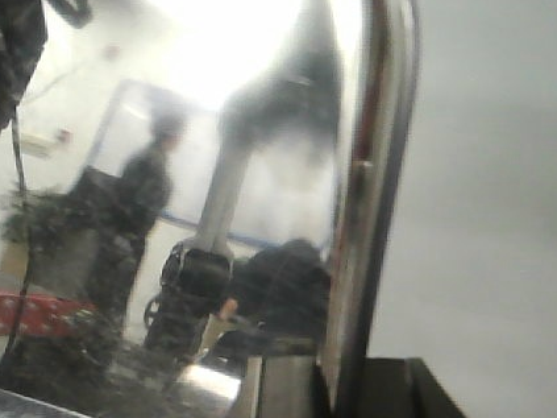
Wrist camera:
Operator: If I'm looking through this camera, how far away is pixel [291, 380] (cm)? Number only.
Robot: 10.2
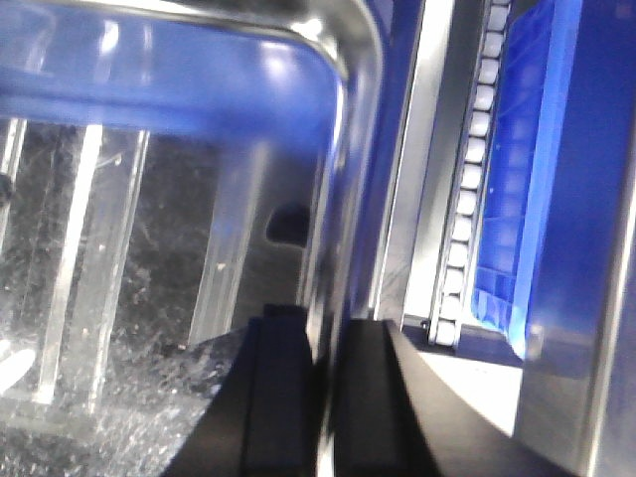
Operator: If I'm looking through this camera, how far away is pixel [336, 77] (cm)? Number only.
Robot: 13.9
